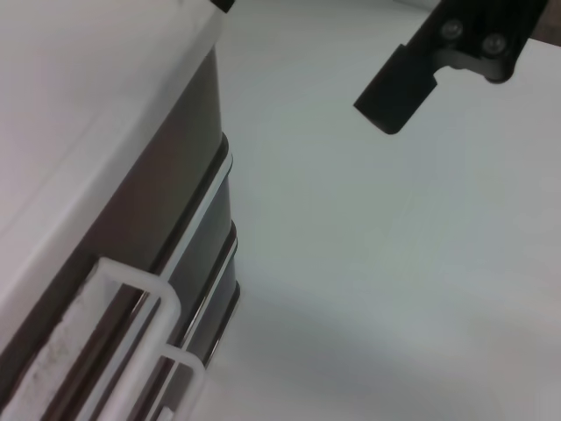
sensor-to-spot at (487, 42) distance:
9cm
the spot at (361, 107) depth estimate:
10cm
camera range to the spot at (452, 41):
10cm
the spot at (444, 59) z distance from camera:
10cm
